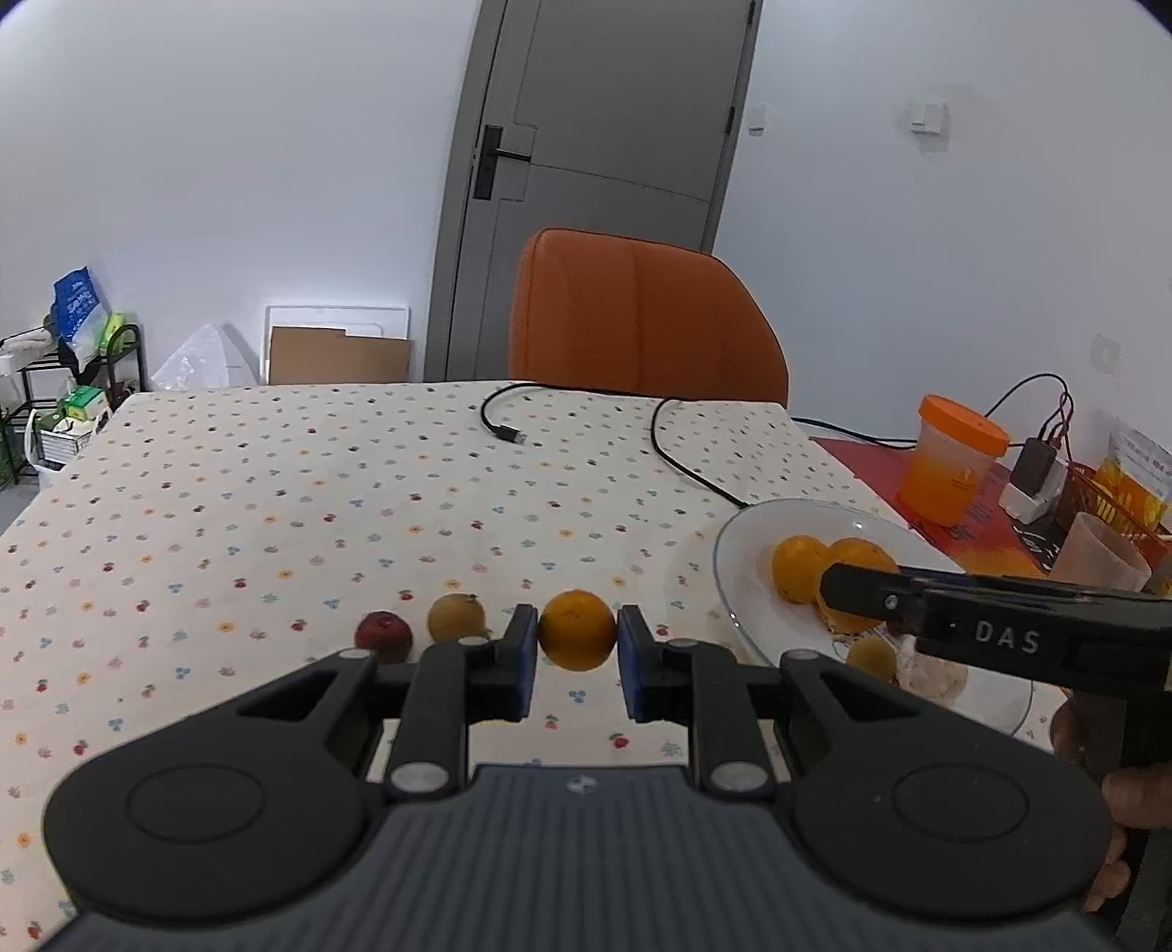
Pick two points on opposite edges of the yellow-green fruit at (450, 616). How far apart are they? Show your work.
True size ≈ 2.6 cm
Endpoints: (427, 620), (484, 611)
Size in pixels = sqrt((484 - 427)^2 + (620 - 611)^2) = 58 px
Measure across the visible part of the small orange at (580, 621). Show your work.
True size ≈ 2.1 cm
Endpoints: (565, 667), (590, 592)
Size in pixels = sqrt((590 - 565)^2 + (667 - 592)^2) = 79 px
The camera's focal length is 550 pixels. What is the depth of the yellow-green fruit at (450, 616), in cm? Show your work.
Depth = focal length * true size / size in pixels = 550 * 2.6 / 58 = 24.7 cm
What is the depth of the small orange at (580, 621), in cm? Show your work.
Depth = focal length * true size / size in pixels = 550 * 2.1 / 79 = 14.6 cm
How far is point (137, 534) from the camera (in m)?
0.243
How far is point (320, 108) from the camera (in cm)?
115.7
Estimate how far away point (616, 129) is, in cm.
141.8
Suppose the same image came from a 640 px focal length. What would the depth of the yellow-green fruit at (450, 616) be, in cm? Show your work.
Depth = focal length * true size / size in pixels = 640 * 2.6 / 58 = 28.7 cm
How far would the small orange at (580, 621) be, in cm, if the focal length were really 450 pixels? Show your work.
Depth = focal length * true size / size in pixels = 450 * 2.1 / 79 = 12.0 cm
